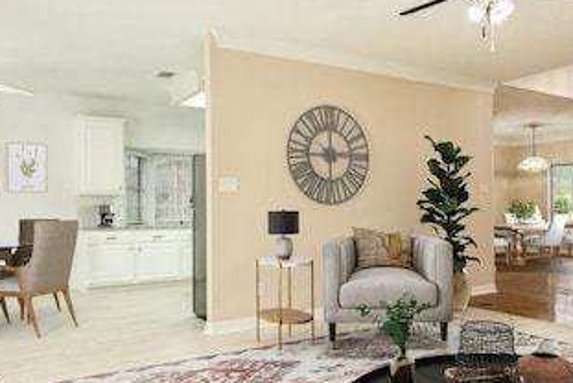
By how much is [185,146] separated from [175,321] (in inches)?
153

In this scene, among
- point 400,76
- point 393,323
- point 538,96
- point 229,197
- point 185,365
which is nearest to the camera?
point 393,323

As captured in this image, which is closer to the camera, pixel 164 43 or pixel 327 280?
pixel 327 280

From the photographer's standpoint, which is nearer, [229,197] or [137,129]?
[229,197]

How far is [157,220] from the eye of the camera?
28.4ft

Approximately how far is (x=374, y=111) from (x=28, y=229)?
3.43 metres

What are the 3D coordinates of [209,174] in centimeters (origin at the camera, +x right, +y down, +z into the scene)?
(-62, -14, 479)

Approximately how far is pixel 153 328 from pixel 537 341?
3.21 m

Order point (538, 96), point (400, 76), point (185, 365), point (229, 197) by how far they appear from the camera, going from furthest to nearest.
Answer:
point (538, 96) > point (400, 76) > point (229, 197) > point (185, 365)

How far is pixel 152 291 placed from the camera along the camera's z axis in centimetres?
736

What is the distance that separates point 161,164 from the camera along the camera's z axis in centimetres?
865

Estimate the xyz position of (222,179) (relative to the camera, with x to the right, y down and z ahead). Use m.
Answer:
(-0.52, -0.10, 4.83)

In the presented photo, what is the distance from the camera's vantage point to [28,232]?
17.8 feet

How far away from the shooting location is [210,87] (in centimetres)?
479

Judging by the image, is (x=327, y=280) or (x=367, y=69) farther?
(x=367, y=69)

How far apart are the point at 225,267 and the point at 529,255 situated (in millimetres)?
7541

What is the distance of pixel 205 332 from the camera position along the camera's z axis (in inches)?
188

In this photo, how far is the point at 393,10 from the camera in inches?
163

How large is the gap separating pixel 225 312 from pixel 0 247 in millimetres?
2015

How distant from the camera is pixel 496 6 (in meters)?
2.96

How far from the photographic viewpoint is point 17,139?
7405mm

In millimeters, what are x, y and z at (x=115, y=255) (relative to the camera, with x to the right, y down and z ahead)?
(-2195, 836, 7595)

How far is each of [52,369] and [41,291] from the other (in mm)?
1330
